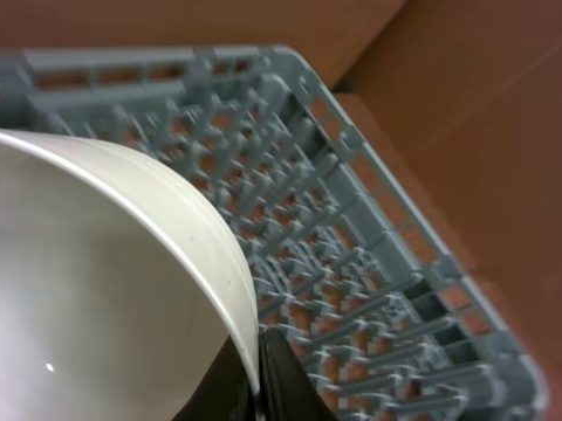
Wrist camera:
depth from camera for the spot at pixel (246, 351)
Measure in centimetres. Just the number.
7.1
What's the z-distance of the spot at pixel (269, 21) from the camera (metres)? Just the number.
0.454
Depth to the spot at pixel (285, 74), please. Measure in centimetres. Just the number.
50.1
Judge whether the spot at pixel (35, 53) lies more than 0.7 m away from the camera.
no
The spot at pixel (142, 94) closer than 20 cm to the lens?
no
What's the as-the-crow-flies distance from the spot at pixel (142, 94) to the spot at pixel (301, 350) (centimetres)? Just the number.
30.9
